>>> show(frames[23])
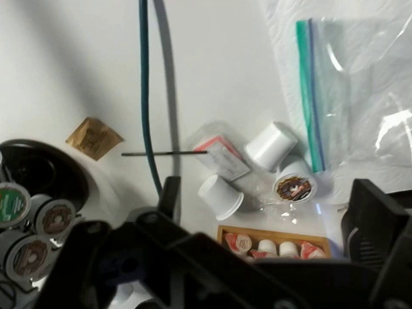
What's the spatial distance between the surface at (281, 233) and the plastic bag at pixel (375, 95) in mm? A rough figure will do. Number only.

246

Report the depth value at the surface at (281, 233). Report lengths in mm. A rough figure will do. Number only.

486

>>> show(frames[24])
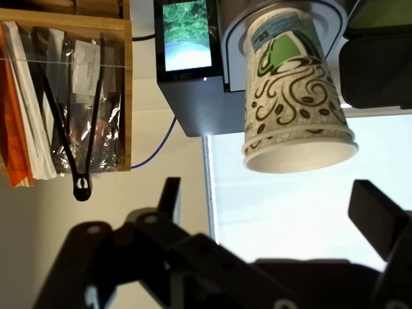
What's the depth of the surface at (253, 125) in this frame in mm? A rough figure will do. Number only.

243

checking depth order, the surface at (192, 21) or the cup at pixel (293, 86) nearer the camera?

cup at pixel (293, 86)

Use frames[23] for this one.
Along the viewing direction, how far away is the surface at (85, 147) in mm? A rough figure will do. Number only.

428

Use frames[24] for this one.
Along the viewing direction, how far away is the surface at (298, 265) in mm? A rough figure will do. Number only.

95

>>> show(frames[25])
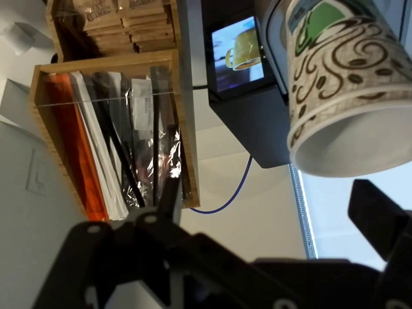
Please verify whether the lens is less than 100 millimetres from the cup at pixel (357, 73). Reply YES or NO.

NO

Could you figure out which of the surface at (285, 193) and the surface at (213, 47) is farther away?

surface at (285, 193)

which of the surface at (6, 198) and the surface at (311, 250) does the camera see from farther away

surface at (311, 250)

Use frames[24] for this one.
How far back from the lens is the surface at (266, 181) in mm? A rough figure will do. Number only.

1041

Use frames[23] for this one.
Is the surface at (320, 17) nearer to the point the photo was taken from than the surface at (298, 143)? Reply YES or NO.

YES

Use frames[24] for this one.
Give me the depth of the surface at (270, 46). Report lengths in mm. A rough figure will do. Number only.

253

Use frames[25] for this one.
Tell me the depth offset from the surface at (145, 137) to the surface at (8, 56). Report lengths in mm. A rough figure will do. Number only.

301

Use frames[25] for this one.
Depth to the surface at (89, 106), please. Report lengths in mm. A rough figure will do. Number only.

387

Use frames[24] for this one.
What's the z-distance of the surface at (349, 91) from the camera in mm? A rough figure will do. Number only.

505

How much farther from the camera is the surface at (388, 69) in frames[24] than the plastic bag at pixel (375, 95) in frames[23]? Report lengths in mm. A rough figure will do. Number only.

167

